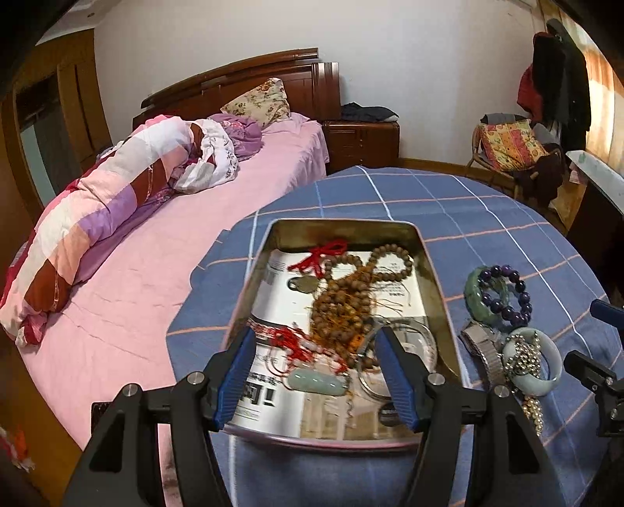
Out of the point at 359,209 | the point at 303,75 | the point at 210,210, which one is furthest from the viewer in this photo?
the point at 303,75

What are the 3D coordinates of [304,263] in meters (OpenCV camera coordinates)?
(-0.010, -0.006, 0.249)

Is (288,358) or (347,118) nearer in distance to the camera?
(288,358)

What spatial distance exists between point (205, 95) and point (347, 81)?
1162 millimetres

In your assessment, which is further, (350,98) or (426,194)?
(350,98)

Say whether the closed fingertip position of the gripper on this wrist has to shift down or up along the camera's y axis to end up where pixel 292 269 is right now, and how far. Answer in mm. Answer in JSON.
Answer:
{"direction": "up", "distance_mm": 35}

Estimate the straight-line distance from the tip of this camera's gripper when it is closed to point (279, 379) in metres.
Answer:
0.06

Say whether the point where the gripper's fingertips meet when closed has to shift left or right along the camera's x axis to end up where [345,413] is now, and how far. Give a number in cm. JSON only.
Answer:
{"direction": "right", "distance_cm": 2.1}

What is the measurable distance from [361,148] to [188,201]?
1251 millimetres

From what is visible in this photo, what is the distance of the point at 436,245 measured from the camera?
27.0 centimetres

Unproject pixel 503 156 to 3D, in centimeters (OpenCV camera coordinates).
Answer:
(109.7, -65.6, 95.1)

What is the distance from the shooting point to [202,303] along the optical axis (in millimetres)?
225

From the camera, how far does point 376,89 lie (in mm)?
1487

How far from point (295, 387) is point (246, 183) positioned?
0.79 m

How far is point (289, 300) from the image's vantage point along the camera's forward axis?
220 mm

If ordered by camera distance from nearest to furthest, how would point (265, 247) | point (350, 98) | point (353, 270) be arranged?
point (265, 247) → point (353, 270) → point (350, 98)

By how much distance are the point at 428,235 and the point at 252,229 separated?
22.8 centimetres

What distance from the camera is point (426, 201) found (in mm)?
333

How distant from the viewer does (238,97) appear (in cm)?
136.1

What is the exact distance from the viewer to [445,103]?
143.4 centimetres

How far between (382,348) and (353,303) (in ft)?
0.29

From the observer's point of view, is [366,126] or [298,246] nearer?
[298,246]

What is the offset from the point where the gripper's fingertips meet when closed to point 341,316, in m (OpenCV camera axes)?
(0.021, 0.002, 0.053)

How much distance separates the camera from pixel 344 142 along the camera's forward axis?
4.958 ft

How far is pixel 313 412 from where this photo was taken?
145 mm

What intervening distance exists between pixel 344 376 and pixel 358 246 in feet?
0.46

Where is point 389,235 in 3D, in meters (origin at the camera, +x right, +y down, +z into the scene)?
(0.078, -0.035, 0.242)
